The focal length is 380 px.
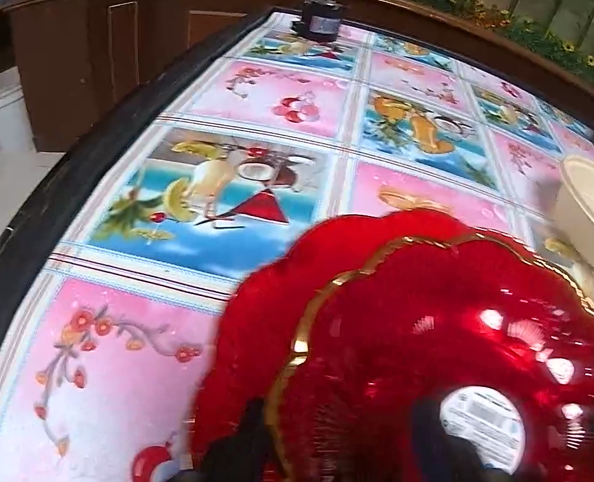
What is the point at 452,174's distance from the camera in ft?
0.95

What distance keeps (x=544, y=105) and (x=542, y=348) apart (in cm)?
58.0

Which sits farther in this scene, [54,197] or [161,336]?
[54,197]

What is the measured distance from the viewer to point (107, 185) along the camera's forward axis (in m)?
0.23

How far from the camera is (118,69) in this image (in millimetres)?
1226

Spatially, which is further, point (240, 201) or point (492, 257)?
point (240, 201)

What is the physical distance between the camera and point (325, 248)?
0.15m

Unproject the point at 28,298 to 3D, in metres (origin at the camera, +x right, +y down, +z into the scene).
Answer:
(-0.146, 0.023, 0.163)

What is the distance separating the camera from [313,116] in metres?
0.31

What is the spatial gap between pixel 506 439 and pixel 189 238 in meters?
0.19

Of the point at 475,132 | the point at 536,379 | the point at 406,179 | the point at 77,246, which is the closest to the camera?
the point at 536,379

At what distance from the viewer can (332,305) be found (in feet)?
0.38

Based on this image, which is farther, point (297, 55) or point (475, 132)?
point (297, 55)

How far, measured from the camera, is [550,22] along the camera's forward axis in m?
0.97

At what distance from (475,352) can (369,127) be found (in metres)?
0.23

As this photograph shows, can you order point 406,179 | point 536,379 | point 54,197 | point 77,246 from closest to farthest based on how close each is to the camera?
point 536,379, point 77,246, point 54,197, point 406,179

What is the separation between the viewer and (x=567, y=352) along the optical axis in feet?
0.43

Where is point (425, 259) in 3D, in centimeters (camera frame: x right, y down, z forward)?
(4.9, 0.6, 13.7)

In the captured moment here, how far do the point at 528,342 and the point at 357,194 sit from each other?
5.78 inches

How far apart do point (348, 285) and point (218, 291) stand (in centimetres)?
8.6

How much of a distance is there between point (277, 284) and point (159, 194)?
130 mm

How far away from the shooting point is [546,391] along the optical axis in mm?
129

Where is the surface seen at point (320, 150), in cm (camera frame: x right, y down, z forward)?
(1.6, -6.9, 27.8)
